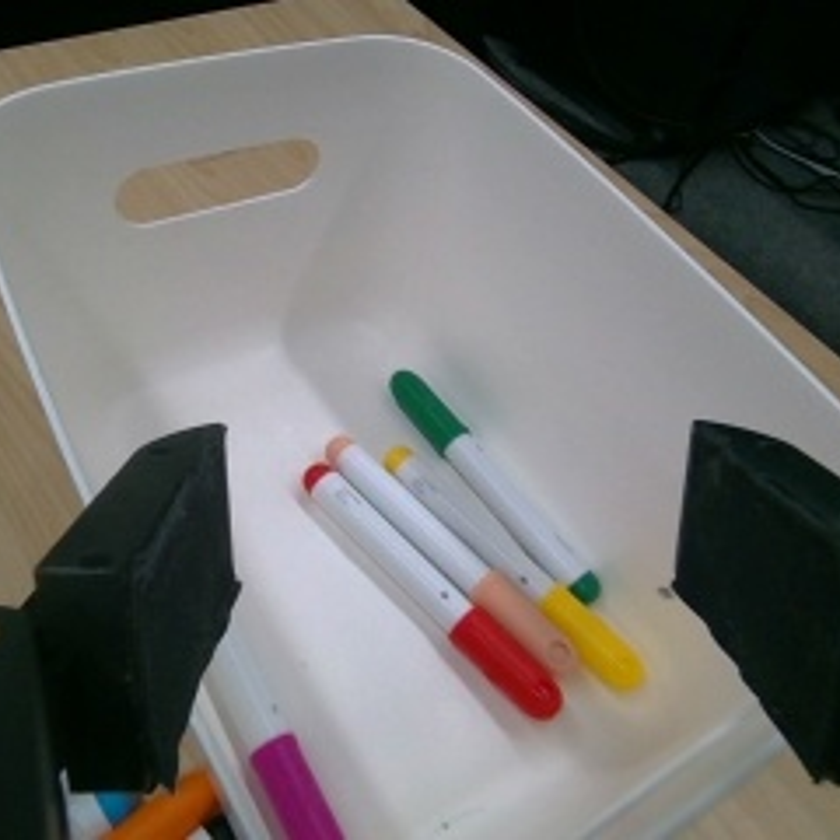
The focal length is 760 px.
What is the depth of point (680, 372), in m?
0.247
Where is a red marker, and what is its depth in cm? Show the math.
Pixel: (481, 638)
Opposite edges: (309, 467), (554, 712)
Span in the image = sqrt((554 - 309)**2 + (712 - 467)**2) = 346 px
True span ~ 13.5 cm
Depth = focal length * true span / span in the image = 760 * 13.5 / 346 = 29.7 cm
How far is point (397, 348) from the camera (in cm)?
37.2
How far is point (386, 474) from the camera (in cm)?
32.1
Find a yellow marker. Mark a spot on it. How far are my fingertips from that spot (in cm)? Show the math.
Where the fingertips would meet: at (450, 465), depth ~ 11.2 cm
Yellow marker: at (607, 652), depth ~ 28.7 cm
Ahead = object depth - fingertip depth = 28.7 - 11.2 = 17.5 cm
Right of the fingertips ~ 7.3 cm
Down from the fingertips ~ 8.1 cm
Distance = sqrt(ahead**2 + right**2 + down**2) = sqrt(17.5**2 + 7.3**2 + 8.1**2) = 20.6 cm
